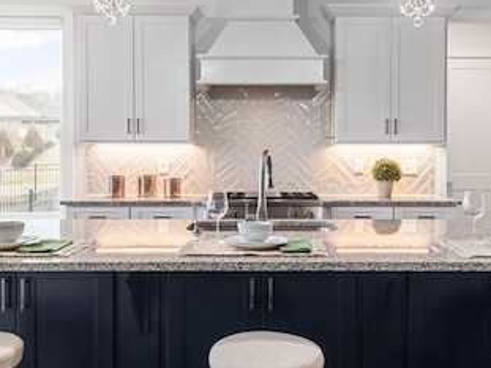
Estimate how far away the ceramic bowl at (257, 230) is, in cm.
227.7
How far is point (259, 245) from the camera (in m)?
2.230
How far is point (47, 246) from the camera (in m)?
2.242
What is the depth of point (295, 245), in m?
2.211
